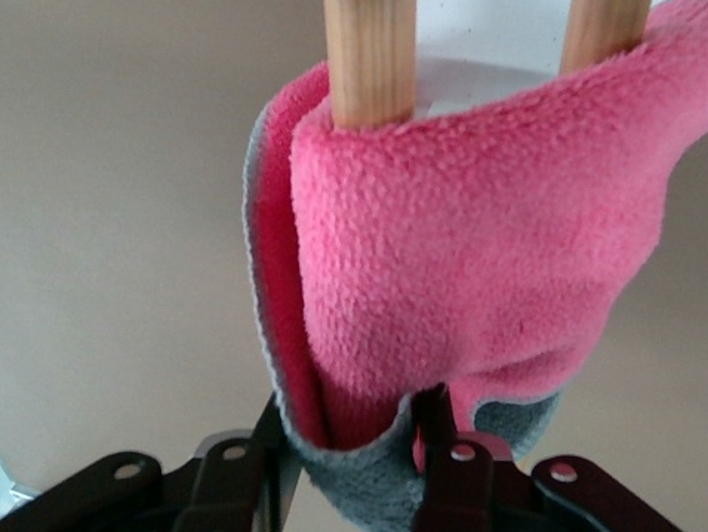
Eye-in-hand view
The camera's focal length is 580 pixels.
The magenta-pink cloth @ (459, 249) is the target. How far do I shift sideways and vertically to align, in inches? Right by 0.9 inches, up by 2.2 inches.
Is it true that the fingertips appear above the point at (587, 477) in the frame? Yes.
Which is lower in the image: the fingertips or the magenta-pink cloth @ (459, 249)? The fingertips.
